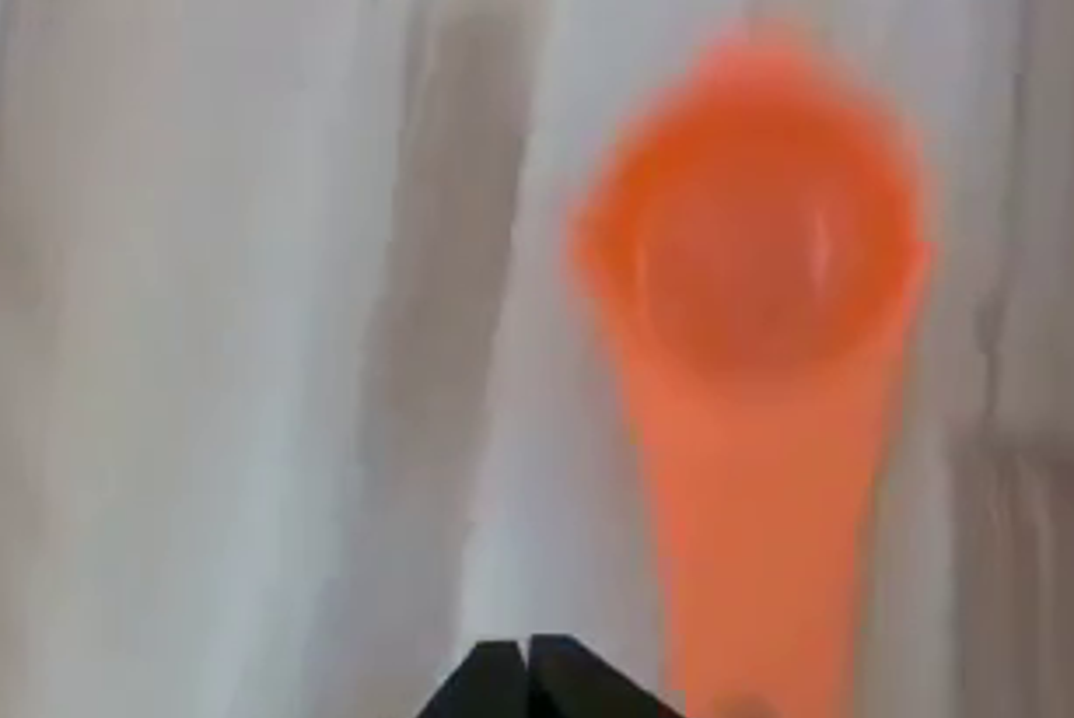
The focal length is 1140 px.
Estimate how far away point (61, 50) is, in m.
0.267
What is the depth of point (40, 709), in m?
0.248
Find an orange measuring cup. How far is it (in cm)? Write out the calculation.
Position in the image: (750, 236)
Edges: (672, 683), (785, 38)
Size in the image = √((785 - 672)² + (683 - 38)²) = 655 px
Actual size ≈ 13.9 cm
Distance from the camera = focal length × actual size / size in the image = 1140 × 13.9 / 655 = 24.2 cm
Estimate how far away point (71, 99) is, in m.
0.265
